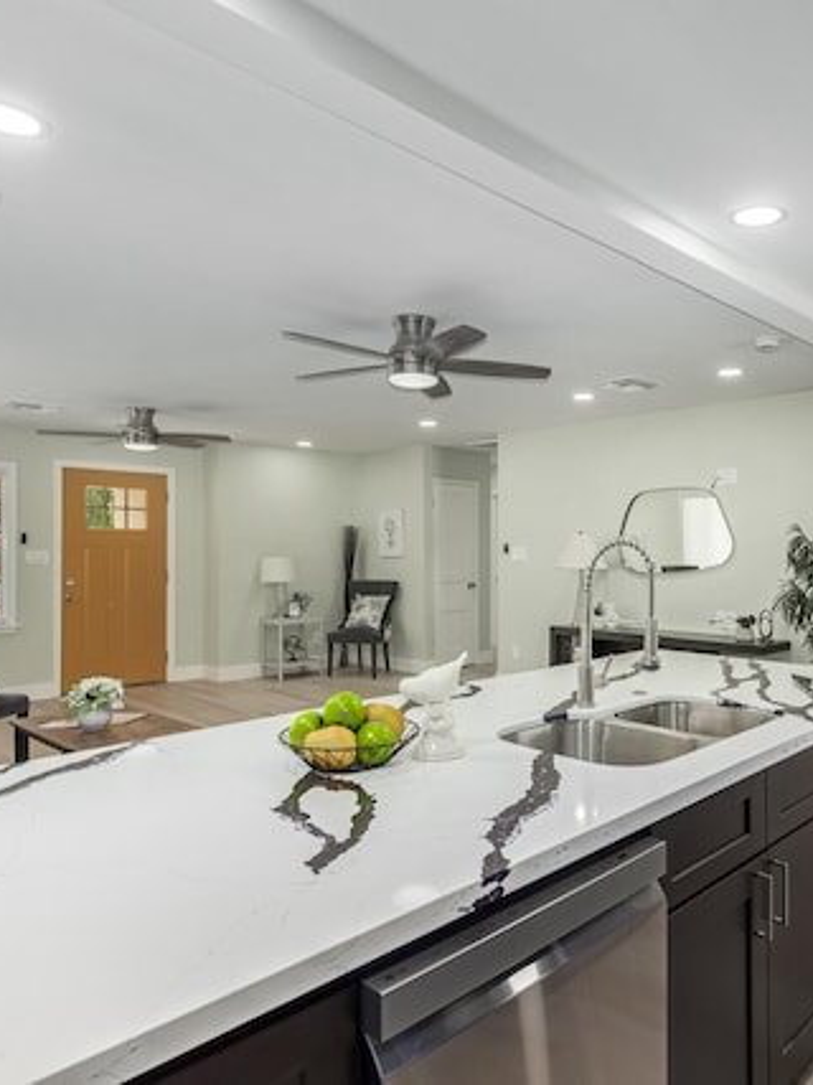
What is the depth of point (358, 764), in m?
1.562
